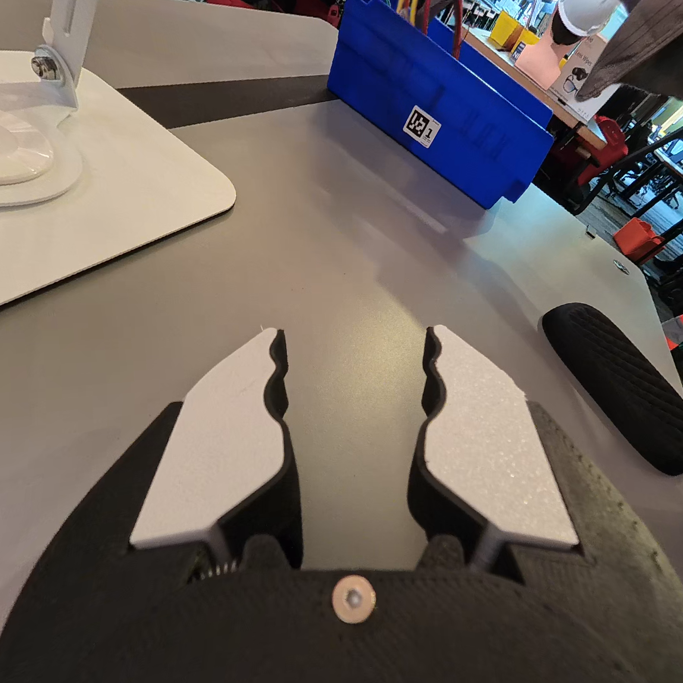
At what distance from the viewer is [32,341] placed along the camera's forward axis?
150 mm

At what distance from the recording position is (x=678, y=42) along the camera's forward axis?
0.255 metres

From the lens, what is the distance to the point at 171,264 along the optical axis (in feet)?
0.664

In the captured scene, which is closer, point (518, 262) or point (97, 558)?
point (97, 558)

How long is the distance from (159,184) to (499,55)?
5.625 feet

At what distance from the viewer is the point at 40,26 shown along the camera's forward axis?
280 millimetres

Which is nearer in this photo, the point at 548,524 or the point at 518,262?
the point at 548,524

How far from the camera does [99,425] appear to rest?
0.141 m

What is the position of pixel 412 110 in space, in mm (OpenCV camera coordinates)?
(88, -279, 435)

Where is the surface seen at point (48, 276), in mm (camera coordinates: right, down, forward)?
(-131, -28, 164)

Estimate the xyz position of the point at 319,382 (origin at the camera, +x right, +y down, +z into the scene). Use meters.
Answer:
(-0.012, 0.024, 0.196)

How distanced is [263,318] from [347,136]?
0.304 meters

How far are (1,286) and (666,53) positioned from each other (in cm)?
44.9

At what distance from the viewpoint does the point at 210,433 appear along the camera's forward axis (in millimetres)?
81

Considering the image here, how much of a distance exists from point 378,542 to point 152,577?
0.417 ft

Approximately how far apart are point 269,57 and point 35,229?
0.397m

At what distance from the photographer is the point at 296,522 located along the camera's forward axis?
5.83 inches

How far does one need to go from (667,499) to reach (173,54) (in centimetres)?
58.5

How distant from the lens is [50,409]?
13.8 centimetres

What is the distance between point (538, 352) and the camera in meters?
0.315
